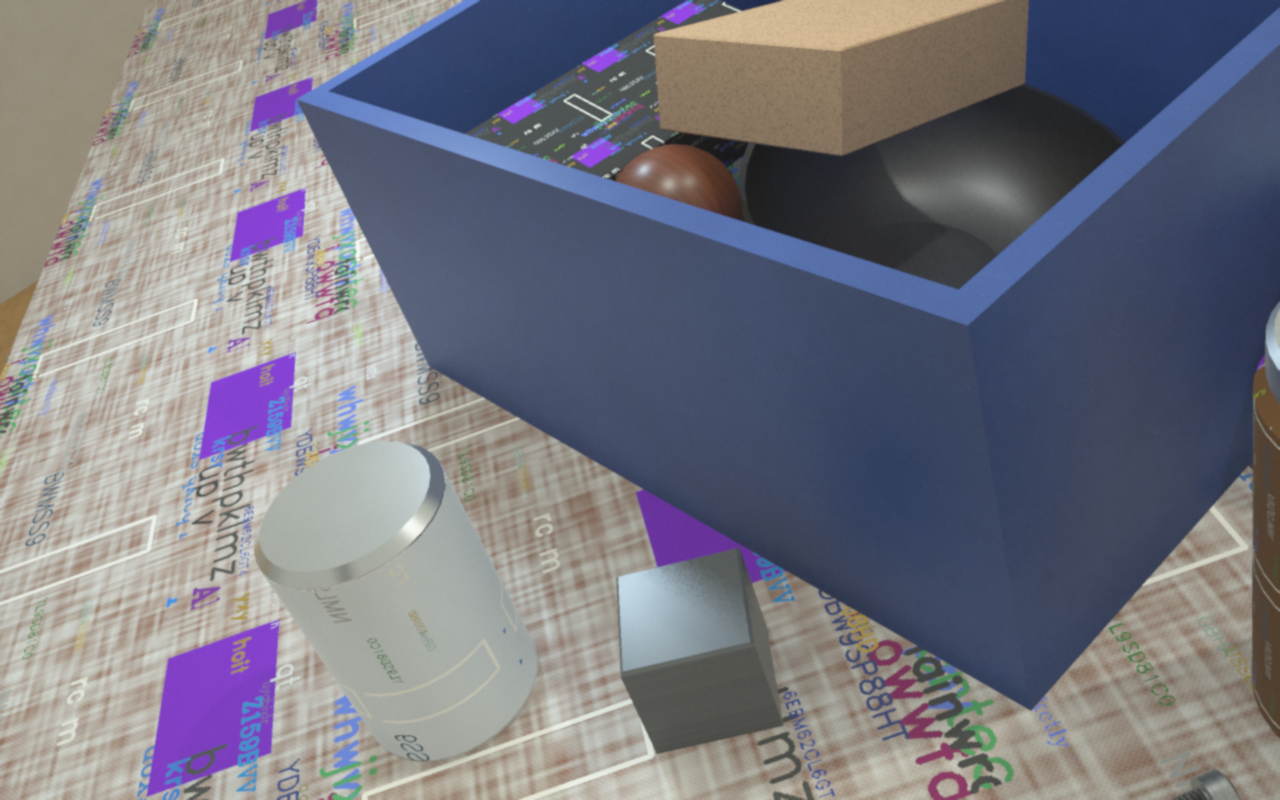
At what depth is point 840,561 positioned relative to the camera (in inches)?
18.99

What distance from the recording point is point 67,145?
3228 millimetres

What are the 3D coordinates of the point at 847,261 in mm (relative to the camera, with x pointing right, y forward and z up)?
(62, 380, 41)

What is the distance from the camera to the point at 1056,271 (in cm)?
36.1

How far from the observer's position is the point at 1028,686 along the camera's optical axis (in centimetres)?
43.4

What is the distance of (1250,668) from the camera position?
1.412ft

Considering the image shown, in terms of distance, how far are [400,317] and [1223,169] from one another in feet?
1.629

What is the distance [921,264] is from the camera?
62.3 cm

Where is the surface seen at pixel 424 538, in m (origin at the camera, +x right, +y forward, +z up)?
(-0.075, 0.444, -0.048)

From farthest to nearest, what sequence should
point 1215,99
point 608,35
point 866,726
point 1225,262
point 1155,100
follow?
point 608,35, point 1155,100, point 866,726, point 1225,262, point 1215,99

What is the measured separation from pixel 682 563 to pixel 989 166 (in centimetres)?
29.5

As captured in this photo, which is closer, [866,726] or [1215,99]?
[1215,99]

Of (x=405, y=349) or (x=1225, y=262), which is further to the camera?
(x=405, y=349)

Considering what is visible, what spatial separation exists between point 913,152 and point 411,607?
1.184ft

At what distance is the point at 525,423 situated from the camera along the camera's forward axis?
655 mm

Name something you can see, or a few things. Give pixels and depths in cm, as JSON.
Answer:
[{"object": "block", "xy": [696, 652], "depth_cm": 44.2}, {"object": "box", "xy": [837, 69], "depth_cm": 48.3}]

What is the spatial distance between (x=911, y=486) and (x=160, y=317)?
0.622m

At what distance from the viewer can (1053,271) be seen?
1.180 feet
